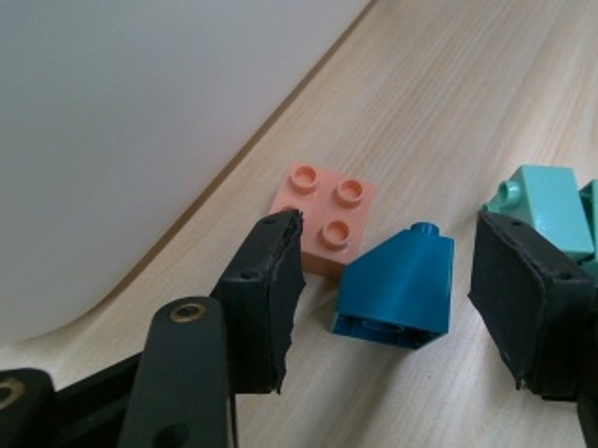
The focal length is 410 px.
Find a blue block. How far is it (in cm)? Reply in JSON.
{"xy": [395, 288], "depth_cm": 11.4}
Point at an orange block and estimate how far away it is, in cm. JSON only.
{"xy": [331, 196], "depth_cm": 13.8}
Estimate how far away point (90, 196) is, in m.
0.093
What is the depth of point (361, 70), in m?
0.190
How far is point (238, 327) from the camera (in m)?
0.075
